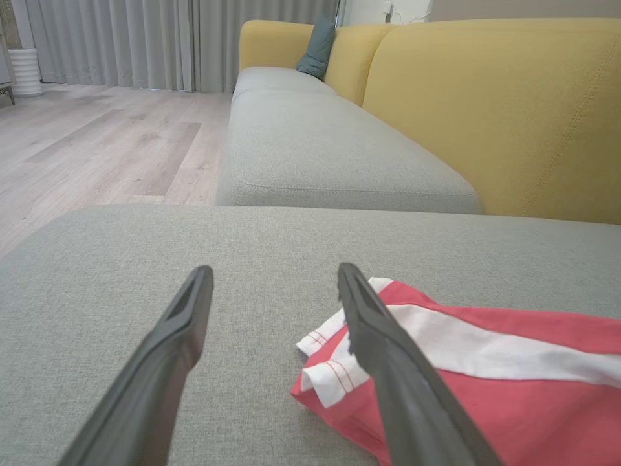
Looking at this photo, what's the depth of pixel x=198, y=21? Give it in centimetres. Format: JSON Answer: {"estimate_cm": 306.8}
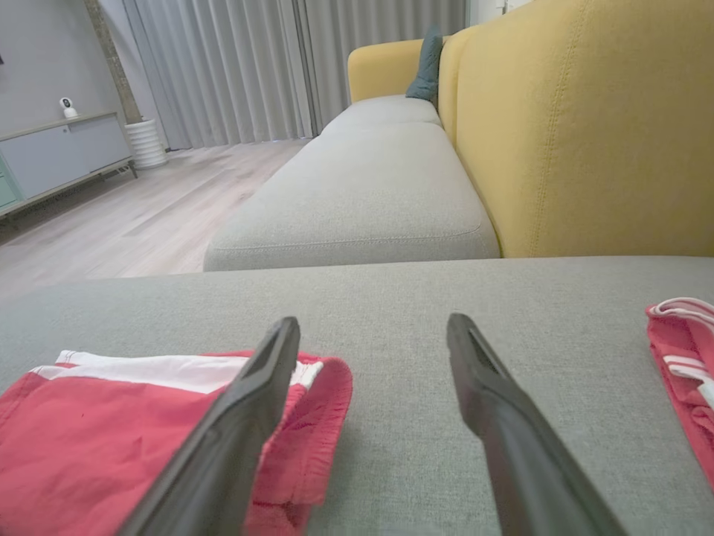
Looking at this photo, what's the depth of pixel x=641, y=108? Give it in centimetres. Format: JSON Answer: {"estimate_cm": 44.0}
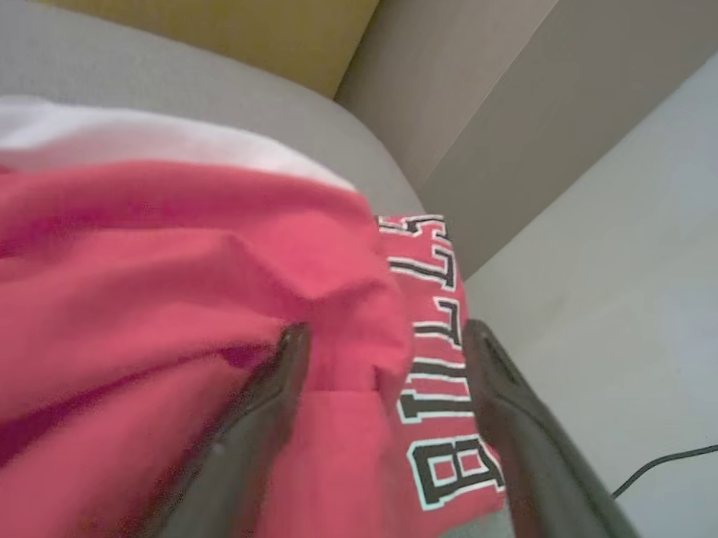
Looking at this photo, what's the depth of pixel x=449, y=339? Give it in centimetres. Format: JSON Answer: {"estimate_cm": 18.4}
